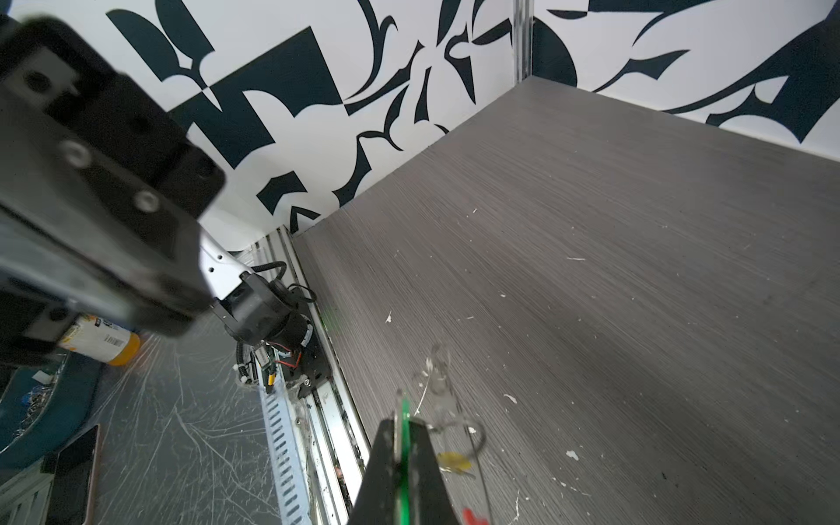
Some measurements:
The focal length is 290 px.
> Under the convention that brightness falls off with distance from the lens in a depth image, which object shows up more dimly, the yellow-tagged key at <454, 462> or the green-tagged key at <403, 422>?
the yellow-tagged key
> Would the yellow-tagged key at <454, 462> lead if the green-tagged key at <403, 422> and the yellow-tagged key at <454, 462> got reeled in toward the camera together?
no
